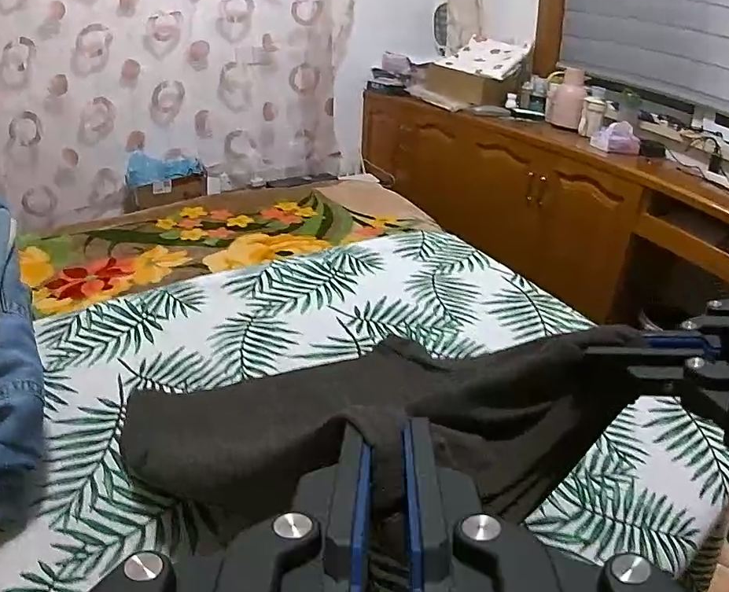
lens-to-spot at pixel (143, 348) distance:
0.39 metres
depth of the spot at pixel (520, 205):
1.66 metres
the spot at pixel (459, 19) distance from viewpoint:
1.96 metres
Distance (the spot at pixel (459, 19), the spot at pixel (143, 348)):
2.15 metres
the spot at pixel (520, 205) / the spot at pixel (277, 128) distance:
1.14 metres
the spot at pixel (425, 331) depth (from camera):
0.43 metres
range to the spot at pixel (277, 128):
2.10 metres
